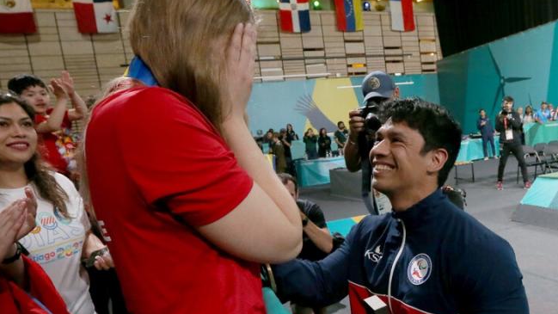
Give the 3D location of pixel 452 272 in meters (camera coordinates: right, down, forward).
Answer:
(0.51, 0.34, 1.11)

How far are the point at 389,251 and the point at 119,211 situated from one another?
984 millimetres

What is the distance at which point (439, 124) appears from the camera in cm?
133

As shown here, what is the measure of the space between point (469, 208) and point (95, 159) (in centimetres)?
617

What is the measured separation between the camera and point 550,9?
13.5 m

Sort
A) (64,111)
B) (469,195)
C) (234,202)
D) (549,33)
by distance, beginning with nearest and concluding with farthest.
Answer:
(234,202) < (64,111) < (469,195) < (549,33)

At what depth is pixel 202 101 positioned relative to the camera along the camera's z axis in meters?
0.60

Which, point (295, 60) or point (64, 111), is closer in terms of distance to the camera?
point (64, 111)

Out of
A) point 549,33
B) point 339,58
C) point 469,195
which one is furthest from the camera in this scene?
point 339,58

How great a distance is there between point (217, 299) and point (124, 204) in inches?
8.4

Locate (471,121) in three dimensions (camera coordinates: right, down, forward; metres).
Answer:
(7.89, -1.45, 15.59)

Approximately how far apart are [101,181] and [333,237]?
2.03 metres

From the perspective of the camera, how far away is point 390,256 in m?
1.27

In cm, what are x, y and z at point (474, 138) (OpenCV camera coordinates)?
(595, -55, 1160)

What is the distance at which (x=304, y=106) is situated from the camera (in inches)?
544

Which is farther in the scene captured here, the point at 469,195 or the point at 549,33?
the point at 549,33

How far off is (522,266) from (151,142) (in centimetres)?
405

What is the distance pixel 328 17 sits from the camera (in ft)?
49.4

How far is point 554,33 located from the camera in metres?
12.3

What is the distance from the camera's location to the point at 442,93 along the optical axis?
54.7 ft

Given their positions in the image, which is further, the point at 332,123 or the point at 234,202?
the point at 332,123

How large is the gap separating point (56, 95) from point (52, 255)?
4.36 ft

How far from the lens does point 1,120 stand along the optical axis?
1491 mm
